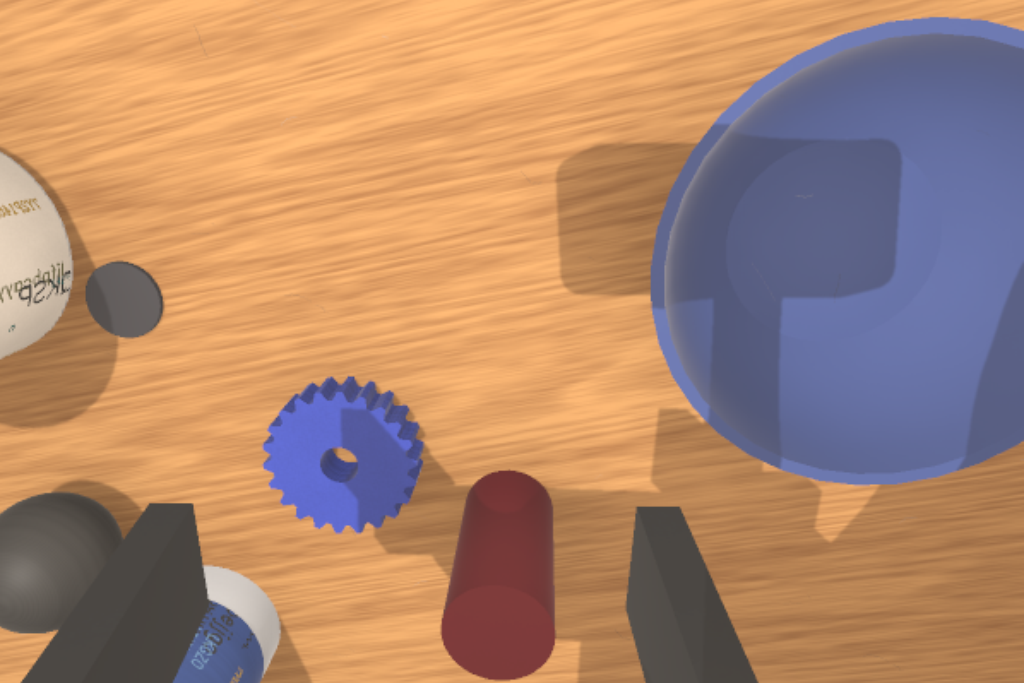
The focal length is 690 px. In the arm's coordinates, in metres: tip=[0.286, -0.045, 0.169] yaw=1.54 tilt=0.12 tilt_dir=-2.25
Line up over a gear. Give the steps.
Gear: at (333, 476)
Going straight down, the gripper lands at: (466, 379)
Gap right in the image ≈ -0.039 m
Gap up in the image ≈ -0.029 m
Image right, in the arm's axes = (cos(yaw), sin(yaw)) = (cos(1.54), sin(1.54)) = (0.031, 1.000)
Image up, in the arm's axes = (-sin(yaw), cos(yaw)) = (-1.000, 0.031)
Move = gap right × image right + gap up × image up = -0.039 × (0.031, 1.000) + (-0.029) × (-1.000, 0.031) = (0.028, -0.040) m
New position = tip + move = (0.286, -0.045) + (0.028, -0.040) = (0.314, -0.085) m
Length of the move = √(0.028² + (-0.040)²) = 0.049 m
Lined up already (within 0.02 m)? 0.049 ≥ 0.02, so no
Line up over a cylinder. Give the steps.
Cylinder: at (502, 579)
Going straight down, the gripper lands at: (466, 379)
Gap right in the image ≈ 0.015 m
Gap up in the image ≈ -0.030 m
Image right, in the arm's axes = (cos(yaw), sin(yaw)) = (cos(1.54), sin(1.54)) = (0.031, 1.000)
Image up, in the arm's axes = (-sin(yaw), cos(yaw)) = (-1.000, 0.031)
Move = gap right × image right + gap up × image up = 0.015 × (0.031, 1.000) + (-0.030) × (-1.000, 0.031) = (0.030, 0.014) m
New position = tip + move = (0.286, -0.045) + (0.030, 0.014) = (0.316, -0.031) m
Length of the move = √(0.030² + 0.014²) = 0.033 m
Lined up already (within 0.02 m)? 0.033 ≥ 0.02, so no
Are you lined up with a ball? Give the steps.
Ball: at (40, 560)
Going straight down, the gripper lands at: (466, 379)
Gap right in the image ≈ -0.118 m
Gap up in the image ≈ -0.046 m
Image right, in the arm's axes = (cos(yaw), sin(yaw)) = (cos(1.54), sin(1.54)) = (0.031, 1.000)
Image up, in the arm's axes = (-sin(yaw), cos(yaw)) = (-1.000, 0.031)
Move = gap right × image right + gap up × image up = -0.118 × (0.031, 1.000) + (-0.046) × (-1.000, 0.031) = (0.042, -0.119) m
New position = tip + move = (0.286, -0.045) + (0.042, -0.119) = (0.328, -0.164) m
Length of the move = √(0.042² + (-0.119)²) = 0.126 m
Lined up (within 0.02 m)? 0.126 ≥ 0.02, so no
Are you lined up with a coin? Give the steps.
Coin: at (124, 298)
Going straight down, the gripper lands at: (466, 379)
Gap right in the image ≈ -0.103 m
Gap up in the image ≈ 0.023 m
Image right, in the arm's axes = (cos(yaw), sin(yaw)) = (cos(1.54), sin(1.54)) = (0.031, 1.000)
Image up, in the arm's axes = (-sin(yaw), cos(yaw)) = (-1.000, 0.031)
Move = gap right × image right + gap up × image up = -0.103 × (0.031, 1.000) + 0.023 × (-1.000, 0.031) = (-0.026, -0.102) m
New position = tip + move = (0.286, -0.045) + (-0.026, -0.102) = (0.260, -0.147) m
Length of the move = √((-0.026)² + (-0.102)²) = 0.105 m
Lined up (within 0.02 m)? 0.105 ≥ 0.02, so no
